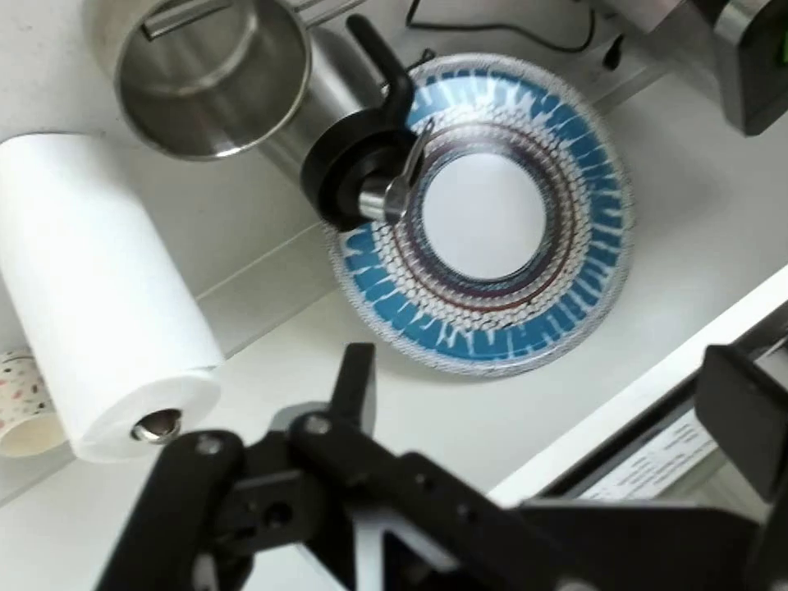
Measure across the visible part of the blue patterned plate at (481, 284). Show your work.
True size: about 42.5 cm
Edge pixels: (419, 361), (568, 85)
Size in pixels = sqrt((568 - 419)^2 + (361 - 85)^2) = 314 px
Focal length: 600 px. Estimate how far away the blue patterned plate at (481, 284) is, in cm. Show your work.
Distance = focal length * true size / size in pixels = 600 * 42.5 / 314 = 81.2 cm
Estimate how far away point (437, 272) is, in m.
0.786
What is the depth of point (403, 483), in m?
0.091
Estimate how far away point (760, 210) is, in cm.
88.3
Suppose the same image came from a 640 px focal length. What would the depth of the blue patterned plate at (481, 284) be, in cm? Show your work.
Distance = focal length * true size / size in pixels = 640 * 42.5 / 314 = 86.6 cm
